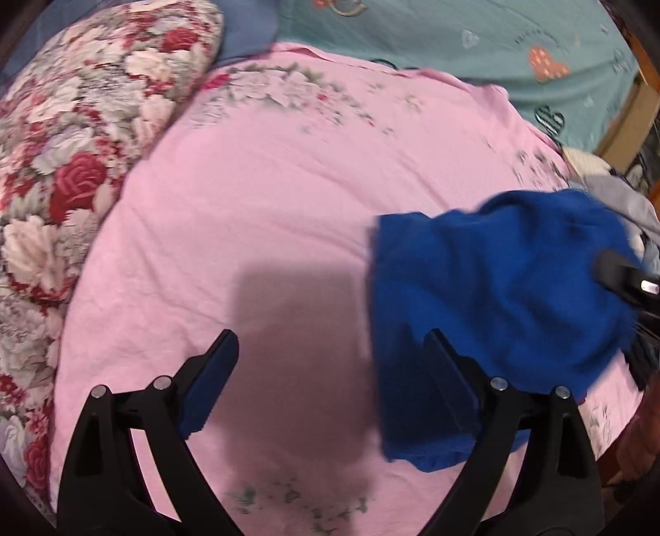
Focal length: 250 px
What's the range from the camera to the pink bedspread at (289, 186)? Tell me briefly.
Close to 25.0 cm.
What's the range from the camera to point (202, 445)? Tell me briefly.
Close to 11.8 cm.
What's the range from the camera to point (289, 263)? Tell me briefly.
Close to 20.9 cm.
